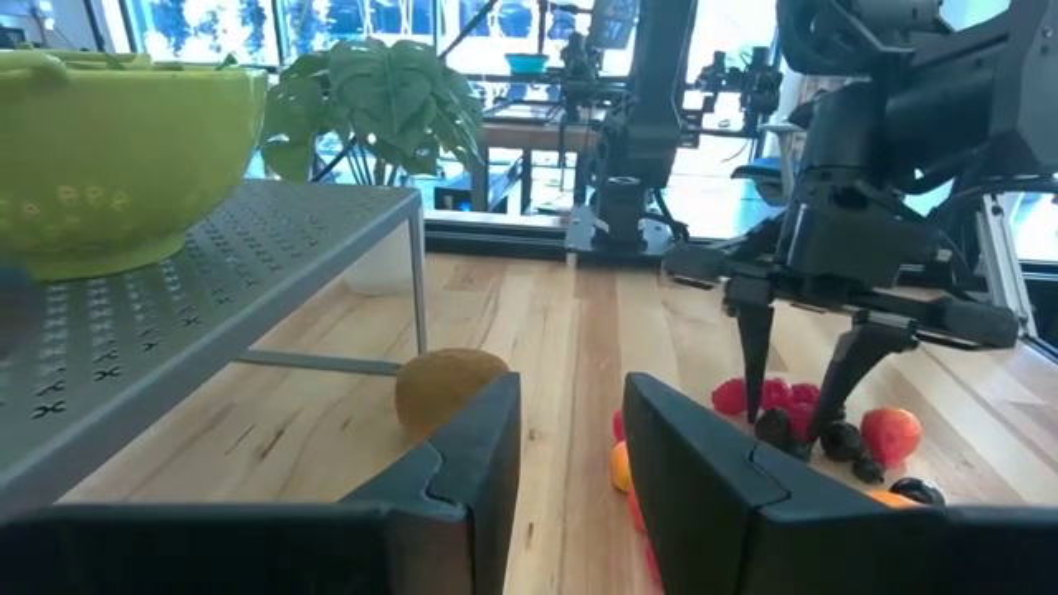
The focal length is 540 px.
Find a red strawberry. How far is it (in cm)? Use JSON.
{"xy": [890, 428], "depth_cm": 31.7}
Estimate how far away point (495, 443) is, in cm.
7.3
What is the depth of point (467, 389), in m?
0.305
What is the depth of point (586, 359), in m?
0.423
